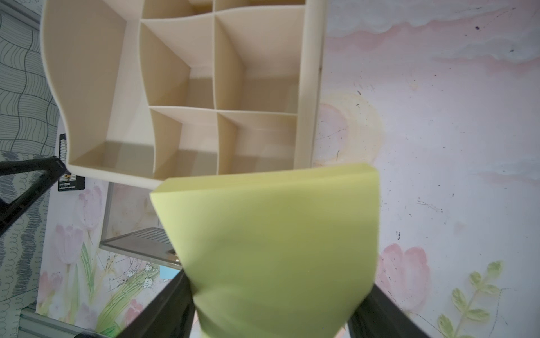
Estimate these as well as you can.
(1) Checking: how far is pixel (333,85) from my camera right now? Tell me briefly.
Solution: The depth of pixel (333,85) is 36.8 centimetres.
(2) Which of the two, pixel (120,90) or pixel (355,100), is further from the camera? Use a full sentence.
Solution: Between pixel (120,90) and pixel (355,100), the more distant from the lens is pixel (355,100).
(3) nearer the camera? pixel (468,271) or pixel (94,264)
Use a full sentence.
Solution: Weighing pixel (468,271) against pixel (94,264) for camera distance, the nearer is pixel (468,271).
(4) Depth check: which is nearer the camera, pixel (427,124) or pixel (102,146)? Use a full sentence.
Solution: When pixel (427,124) and pixel (102,146) are compared by distance to the camera, the closer is pixel (102,146).
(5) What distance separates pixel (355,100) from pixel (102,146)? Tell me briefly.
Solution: From pixel (355,100) to pixel (102,146) it is 38.0 centimetres.
